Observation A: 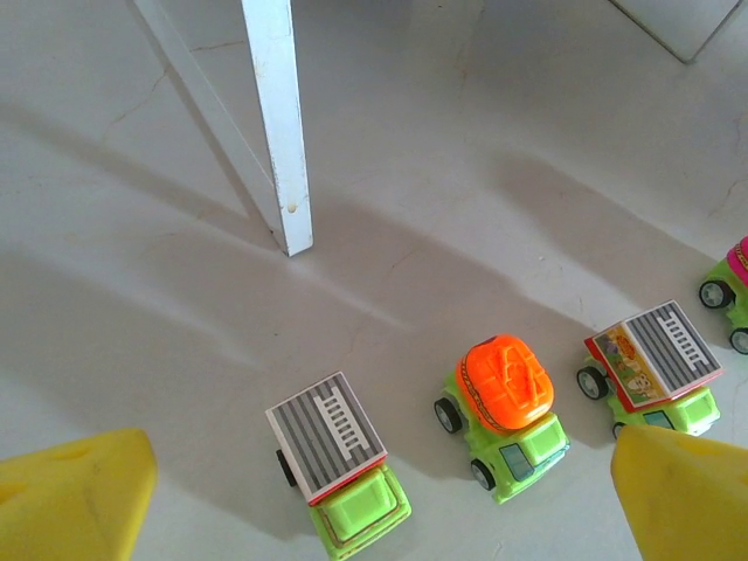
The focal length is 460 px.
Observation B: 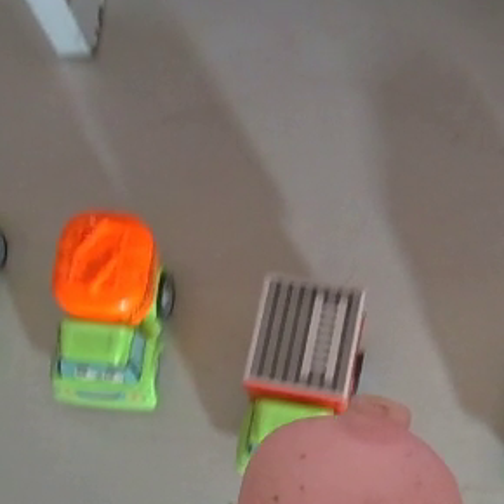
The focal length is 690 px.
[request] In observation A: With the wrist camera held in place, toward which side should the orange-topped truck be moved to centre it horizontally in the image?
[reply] left
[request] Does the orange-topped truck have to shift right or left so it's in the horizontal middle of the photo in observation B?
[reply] right
